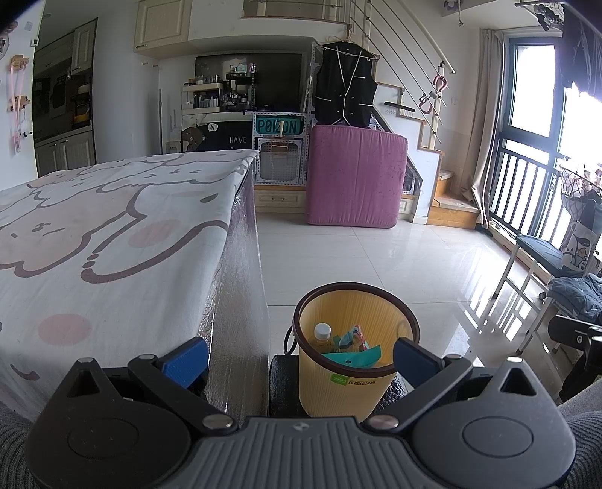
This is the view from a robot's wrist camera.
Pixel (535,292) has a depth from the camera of 1587 mm.
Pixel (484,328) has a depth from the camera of 1262 mm.
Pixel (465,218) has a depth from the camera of 2430 mm.
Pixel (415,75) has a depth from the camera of 1722 mm.
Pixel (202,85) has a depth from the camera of 1814 mm.
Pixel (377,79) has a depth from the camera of 1752 mm.
